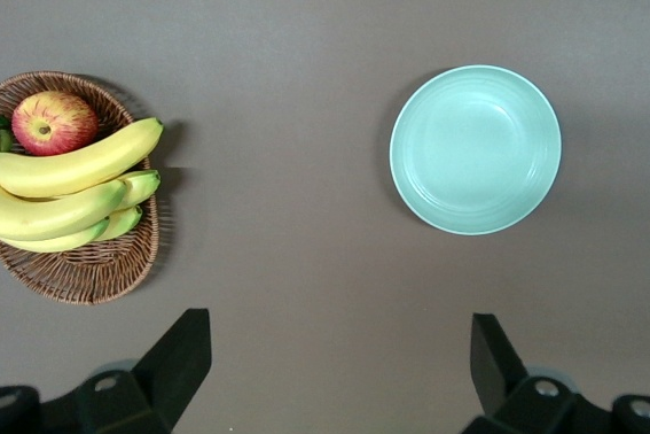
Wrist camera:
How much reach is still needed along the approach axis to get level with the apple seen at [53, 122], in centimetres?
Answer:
30.4
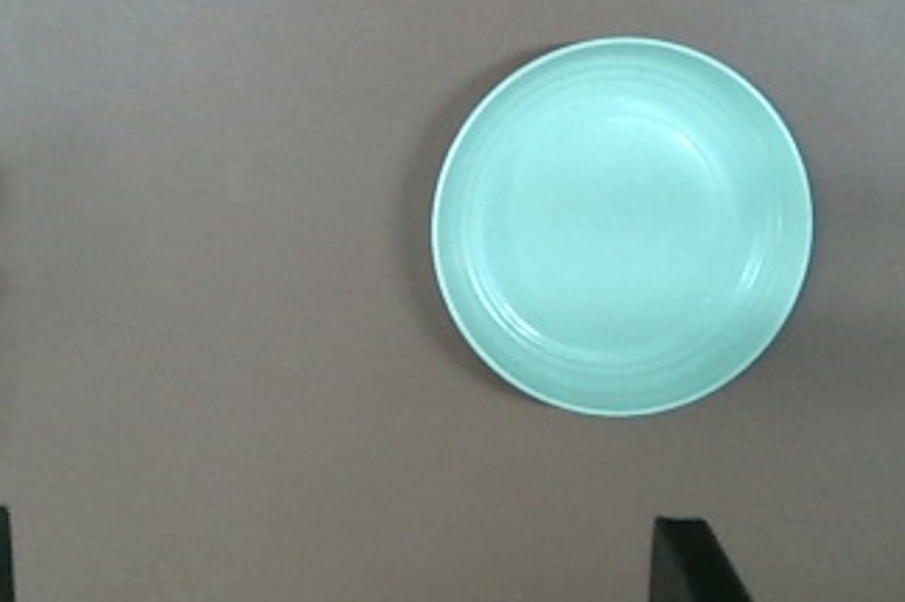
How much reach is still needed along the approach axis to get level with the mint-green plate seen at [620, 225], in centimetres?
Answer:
42.4
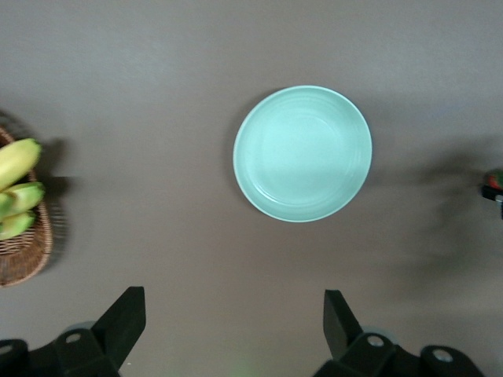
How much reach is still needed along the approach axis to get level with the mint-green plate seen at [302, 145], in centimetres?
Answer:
29.8
